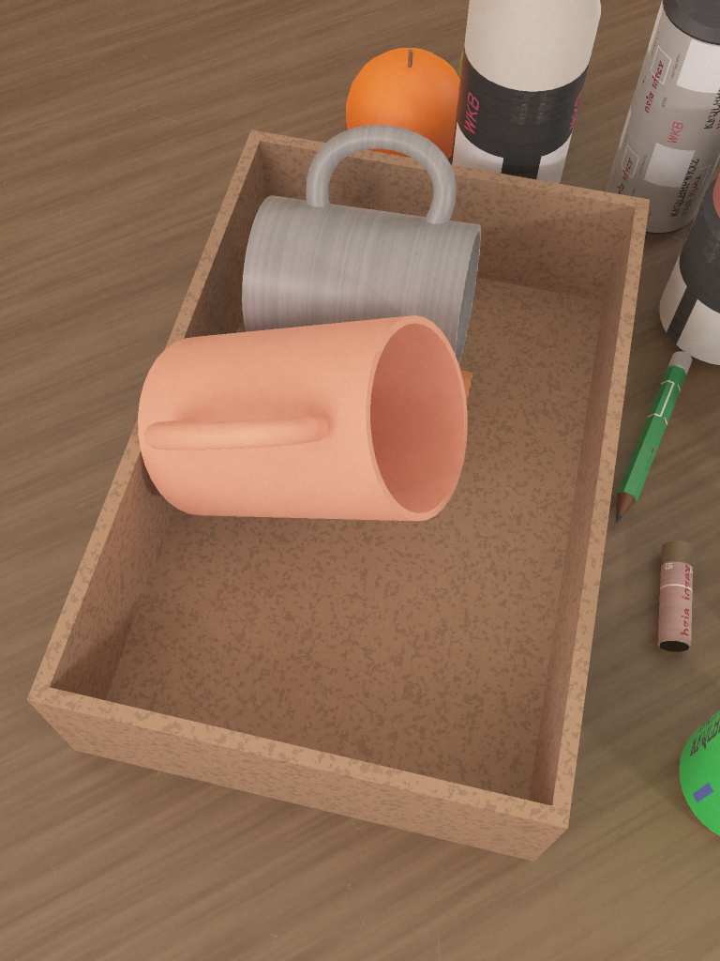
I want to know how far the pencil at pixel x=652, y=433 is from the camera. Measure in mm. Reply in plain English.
It's about 513 mm away.
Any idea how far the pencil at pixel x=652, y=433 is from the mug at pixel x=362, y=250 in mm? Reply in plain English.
~179 mm
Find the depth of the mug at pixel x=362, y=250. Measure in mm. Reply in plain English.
Close to 436 mm.
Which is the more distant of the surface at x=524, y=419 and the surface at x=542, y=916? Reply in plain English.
The surface at x=524, y=419, by depth.
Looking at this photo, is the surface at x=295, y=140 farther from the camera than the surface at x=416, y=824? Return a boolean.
True
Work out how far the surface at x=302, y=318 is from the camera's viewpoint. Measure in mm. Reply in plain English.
Depth: 448 mm.
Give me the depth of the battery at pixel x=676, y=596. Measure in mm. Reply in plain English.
About 467 mm from the camera.
